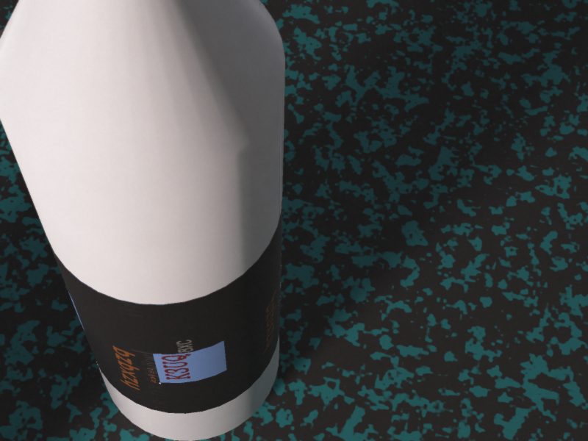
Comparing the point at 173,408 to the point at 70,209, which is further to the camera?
the point at 173,408

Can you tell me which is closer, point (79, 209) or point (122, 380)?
point (79, 209)

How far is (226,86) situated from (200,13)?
0.02 m

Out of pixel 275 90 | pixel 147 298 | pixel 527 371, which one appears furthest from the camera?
pixel 527 371

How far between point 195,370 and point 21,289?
15.4 centimetres

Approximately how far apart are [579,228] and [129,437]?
26.0cm

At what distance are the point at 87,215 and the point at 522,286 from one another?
29.3 centimetres

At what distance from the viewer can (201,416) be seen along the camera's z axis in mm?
461

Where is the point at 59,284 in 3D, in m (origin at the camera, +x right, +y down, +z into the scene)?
(-0.121, 0.033, 0.529)

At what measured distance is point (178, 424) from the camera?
1.538 ft

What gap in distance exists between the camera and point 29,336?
1.688 ft

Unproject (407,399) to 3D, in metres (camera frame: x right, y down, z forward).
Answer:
(0.056, 0.088, 0.502)

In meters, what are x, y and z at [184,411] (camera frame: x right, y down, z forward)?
(-0.048, 0.084, 0.452)

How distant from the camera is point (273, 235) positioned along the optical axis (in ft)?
1.21

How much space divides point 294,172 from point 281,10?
0.12 m

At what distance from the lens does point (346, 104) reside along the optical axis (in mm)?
589

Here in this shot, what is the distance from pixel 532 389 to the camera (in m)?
0.51

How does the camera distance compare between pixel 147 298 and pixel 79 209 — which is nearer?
pixel 79 209

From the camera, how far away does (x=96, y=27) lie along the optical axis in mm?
262

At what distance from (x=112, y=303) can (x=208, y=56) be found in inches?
4.71

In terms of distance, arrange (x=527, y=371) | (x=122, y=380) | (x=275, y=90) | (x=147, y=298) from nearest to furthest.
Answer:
(x=275, y=90) < (x=147, y=298) < (x=122, y=380) < (x=527, y=371)

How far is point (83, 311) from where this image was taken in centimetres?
39.2

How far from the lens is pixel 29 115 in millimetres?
286
